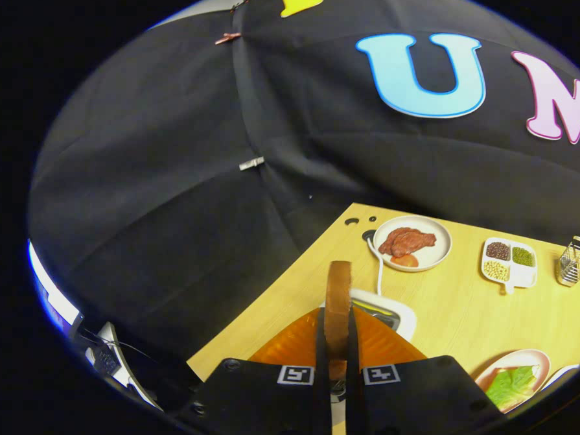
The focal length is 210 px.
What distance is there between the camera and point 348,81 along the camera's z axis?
48.9cm

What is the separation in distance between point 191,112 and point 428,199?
2.840ft

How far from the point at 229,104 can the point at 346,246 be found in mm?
708

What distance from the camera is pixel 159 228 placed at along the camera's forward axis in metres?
0.61

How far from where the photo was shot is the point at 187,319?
68.6 centimetres

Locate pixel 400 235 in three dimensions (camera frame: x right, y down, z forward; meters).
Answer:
(0.285, 0.053, 0.496)

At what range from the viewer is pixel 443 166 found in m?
0.47

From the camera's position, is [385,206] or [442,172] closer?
[442,172]

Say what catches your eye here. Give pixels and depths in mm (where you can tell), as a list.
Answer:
- wooden table [463, 303]: 290 mm
- small wire rack [572, 262]
- pinkish plate [531, 358]
- white cable [378, 270]
- white toaster [397, 314]: 199 mm
- white plate [442, 235]: 458 mm

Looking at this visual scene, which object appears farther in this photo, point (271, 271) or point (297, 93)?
point (271, 271)

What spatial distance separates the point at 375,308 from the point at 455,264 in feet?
1.09

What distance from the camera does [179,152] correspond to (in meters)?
0.61

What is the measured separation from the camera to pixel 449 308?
0.970ft

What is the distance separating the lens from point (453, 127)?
38.0 centimetres

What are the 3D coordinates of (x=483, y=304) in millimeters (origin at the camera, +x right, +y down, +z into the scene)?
(382, 206, 260)

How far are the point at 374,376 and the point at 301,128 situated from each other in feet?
2.64

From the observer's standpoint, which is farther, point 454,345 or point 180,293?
point 180,293

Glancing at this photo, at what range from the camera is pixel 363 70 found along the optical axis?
1.429 feet
